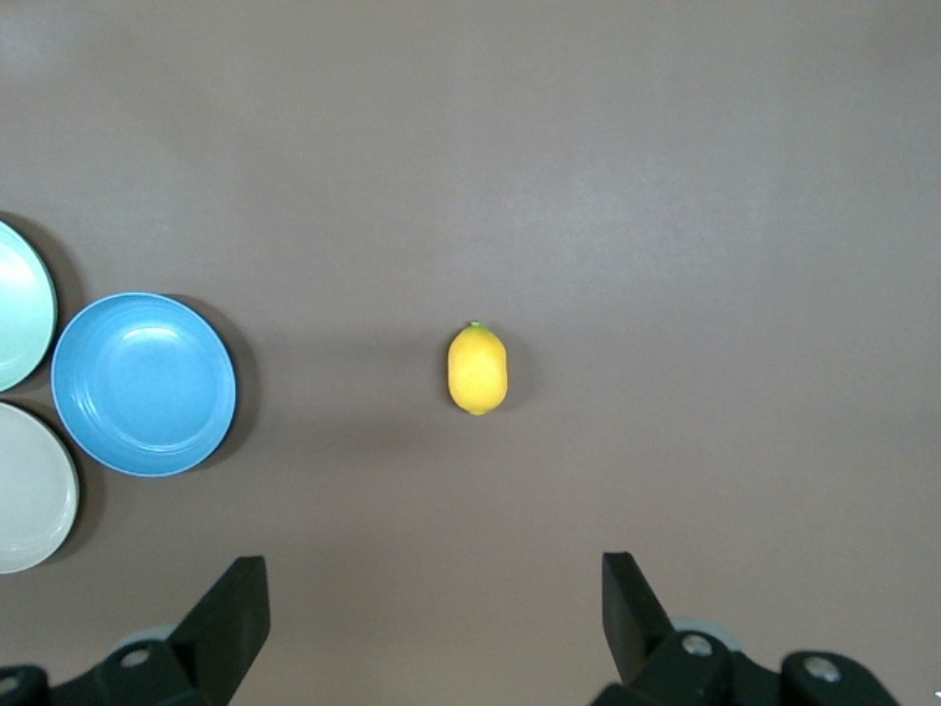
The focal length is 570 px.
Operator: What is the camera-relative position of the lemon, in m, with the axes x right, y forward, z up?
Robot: [0.001, 0.539, 0.002]
